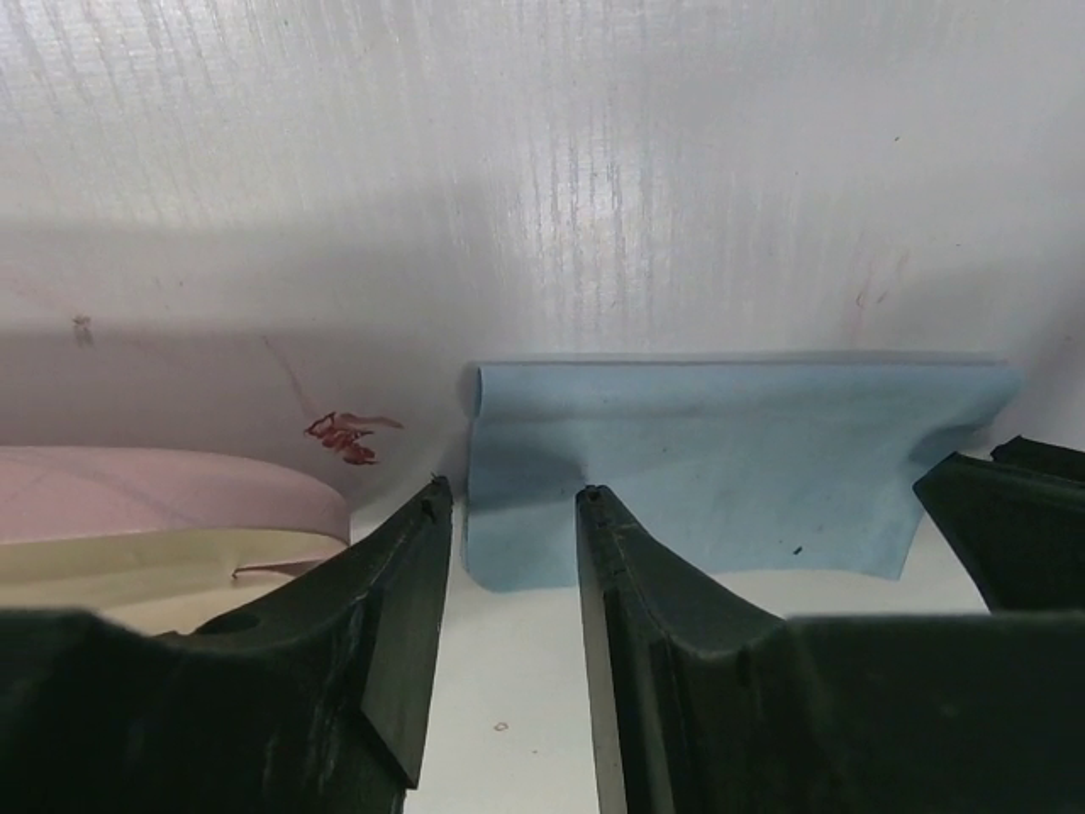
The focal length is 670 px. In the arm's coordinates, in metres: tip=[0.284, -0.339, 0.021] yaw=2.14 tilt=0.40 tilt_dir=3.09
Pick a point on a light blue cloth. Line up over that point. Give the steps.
Light blue cloth: pixel (755, 465)
Spot straight below the gripper: (513, 484)
Error right in the image ≈ 0.062 m
Error up in the image ≈ -0.005 m (as if seen from straight overhead; perspective puts the point's pixel above the landing spot)
Image right, in the arm's axes = (cos(yaw), sin(yaw)) = (cos(2.14), sin(2.14)) = (-0.539, 0.842)
Image up, in the arm's axes = (-sin(yaw), cos(yaw)) = (-0.842, -0.539)
Move = error right · image right + error up · image up = 0.062 · (-0.539, 0.842) + (-0.005) · (-0.842, -0.539) = (-0.029, 0.055) m
Target = tip + move = (0.284, -0.339) + (-0.029, 0.055) = (0.255, -0.284) m
Distance to move = √((-0.029)² + 0.055²) = 0.062 m
Lined up to begin with (within 0.02 m)? 0.062 ≥ 0.02, so no
